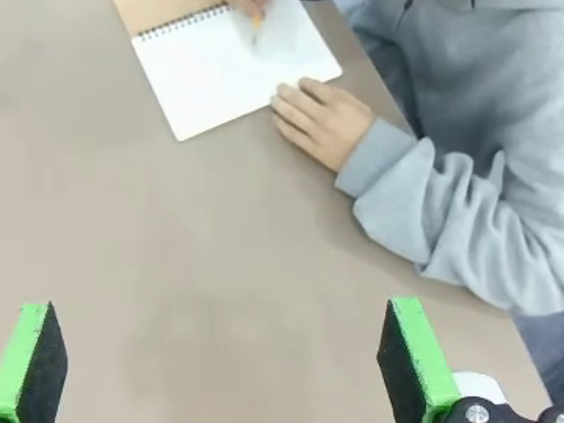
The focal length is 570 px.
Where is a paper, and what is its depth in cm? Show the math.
Pixel: (202, 63)
Edge pixels: (154, 90), (312, 25)
Span in pixels = sqrt((312 - 154)**2 + (90 - 25)**2) = 171 px
Real span ~ 20.6 cm
Distance from the camera = focal length * real span / span in pixels = 570 * 20.6 / 171 = 68.7 cm
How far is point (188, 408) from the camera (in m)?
0.526
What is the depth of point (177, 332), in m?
0.548
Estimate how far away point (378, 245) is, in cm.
60.0
